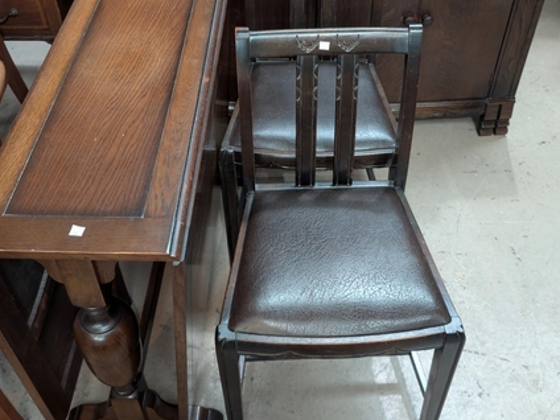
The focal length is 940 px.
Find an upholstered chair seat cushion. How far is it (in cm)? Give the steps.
Pixel: (334, 266)
Edge pixels: (242, 260), (429, 271)
Span in the image = sqrt((429 - 242)^2 + (271 - 260)^2) = 187 px
Physical span ≈ 40.3 cm
Depth = focal length * physical span / span in the image = 940 * 40.3 / 187 = 202.6 cm
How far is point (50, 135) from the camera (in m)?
1.920
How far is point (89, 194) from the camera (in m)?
1.825
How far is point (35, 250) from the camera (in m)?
1.746
